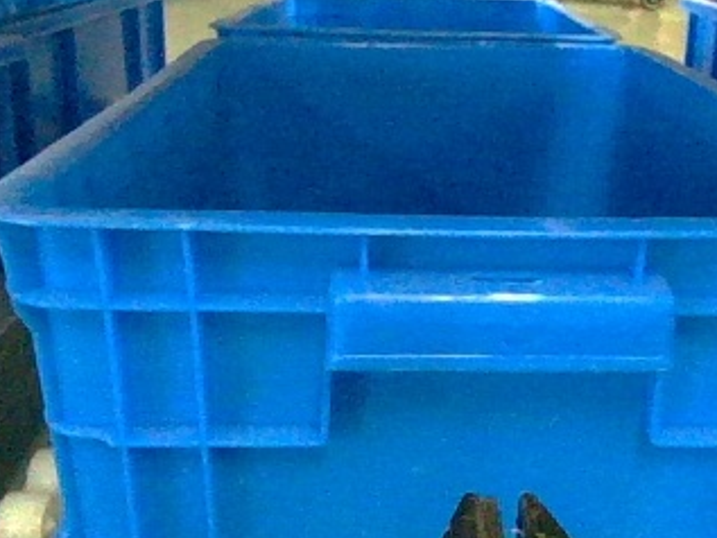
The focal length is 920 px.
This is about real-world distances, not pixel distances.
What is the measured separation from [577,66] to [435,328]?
44.8cm

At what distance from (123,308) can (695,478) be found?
19.8cm

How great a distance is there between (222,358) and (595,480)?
13.3 centimetres

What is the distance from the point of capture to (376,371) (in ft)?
0.948

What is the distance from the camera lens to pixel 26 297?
0.284 m

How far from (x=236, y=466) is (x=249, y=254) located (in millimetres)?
79

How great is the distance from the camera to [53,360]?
0.297 m

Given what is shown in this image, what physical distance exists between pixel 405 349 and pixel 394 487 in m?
0.065

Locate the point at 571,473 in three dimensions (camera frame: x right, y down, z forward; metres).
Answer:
(0.073, 0.070, 0.306)

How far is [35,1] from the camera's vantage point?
75.7 cm

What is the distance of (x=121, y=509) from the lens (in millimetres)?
317

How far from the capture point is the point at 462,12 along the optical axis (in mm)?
1045

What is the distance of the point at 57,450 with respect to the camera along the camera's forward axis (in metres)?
0.310

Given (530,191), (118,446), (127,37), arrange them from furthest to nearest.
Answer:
1. (127,37)
2. (530,191)
3. (118,446)

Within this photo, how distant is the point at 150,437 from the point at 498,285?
0.405 ft

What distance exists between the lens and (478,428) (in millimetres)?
298

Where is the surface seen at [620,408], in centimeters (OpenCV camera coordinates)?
(8.6, 4.6, 29.3)

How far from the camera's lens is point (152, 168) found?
0.453 m

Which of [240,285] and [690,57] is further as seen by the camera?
[690,57]

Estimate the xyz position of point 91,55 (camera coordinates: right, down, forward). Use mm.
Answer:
(-245, -197, 859)

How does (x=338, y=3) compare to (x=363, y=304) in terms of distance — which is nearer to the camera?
(x=363, y=304)

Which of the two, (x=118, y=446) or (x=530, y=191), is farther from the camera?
(x=530, y=191)

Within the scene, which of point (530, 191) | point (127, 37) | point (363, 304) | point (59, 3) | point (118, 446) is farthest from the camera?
point (127, 37)
